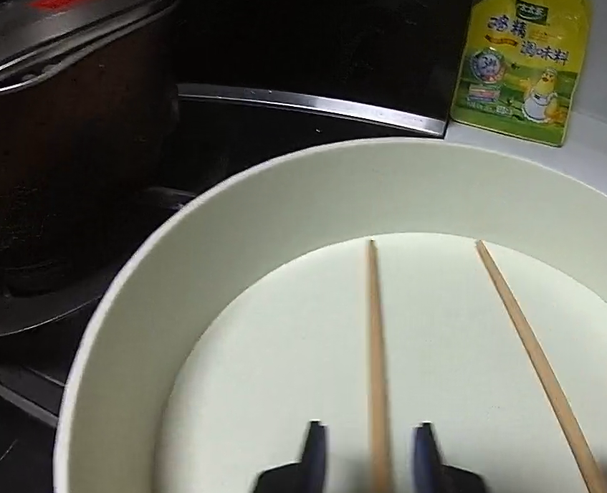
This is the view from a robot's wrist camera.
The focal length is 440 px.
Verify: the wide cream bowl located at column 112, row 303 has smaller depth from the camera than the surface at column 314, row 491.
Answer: nope
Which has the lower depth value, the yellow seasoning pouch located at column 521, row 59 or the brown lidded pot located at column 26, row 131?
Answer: the brown lidded pot
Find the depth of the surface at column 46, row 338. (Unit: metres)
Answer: 0.206 m
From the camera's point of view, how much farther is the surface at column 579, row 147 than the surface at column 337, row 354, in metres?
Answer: 0.229 m
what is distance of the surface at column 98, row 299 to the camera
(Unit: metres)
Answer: 0.203 m
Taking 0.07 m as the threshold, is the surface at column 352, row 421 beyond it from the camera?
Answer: yep
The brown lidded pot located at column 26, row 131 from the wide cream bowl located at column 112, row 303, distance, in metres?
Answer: 0.089 m
